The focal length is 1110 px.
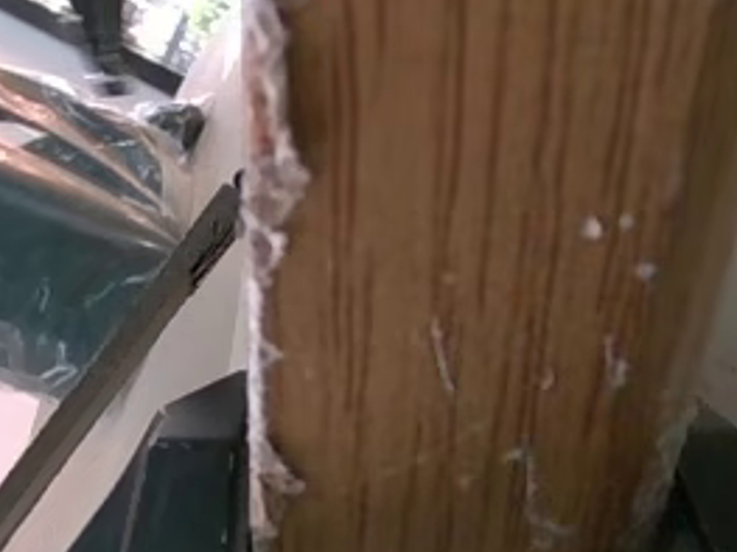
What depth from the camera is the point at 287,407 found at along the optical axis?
0.062 metres

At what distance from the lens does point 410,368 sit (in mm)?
62

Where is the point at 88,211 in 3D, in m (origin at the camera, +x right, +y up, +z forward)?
(-0.107, 0.024, 0.423)

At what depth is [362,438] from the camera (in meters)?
0.063

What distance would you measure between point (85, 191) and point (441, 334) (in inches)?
15.13

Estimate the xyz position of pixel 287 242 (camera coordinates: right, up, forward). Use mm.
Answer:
(-4, 2, 59)

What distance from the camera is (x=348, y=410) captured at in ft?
0.206

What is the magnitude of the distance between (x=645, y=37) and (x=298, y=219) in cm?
2.0

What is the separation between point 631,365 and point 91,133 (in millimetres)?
411

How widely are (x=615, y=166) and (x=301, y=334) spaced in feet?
0.062

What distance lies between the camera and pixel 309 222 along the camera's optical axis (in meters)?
0.059

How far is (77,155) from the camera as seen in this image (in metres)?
0.435

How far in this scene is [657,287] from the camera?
0.202 feet

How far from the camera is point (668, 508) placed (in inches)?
2.95

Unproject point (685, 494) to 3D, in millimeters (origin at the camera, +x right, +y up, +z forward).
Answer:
(21, -15, 74)

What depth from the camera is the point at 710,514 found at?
0.237ft
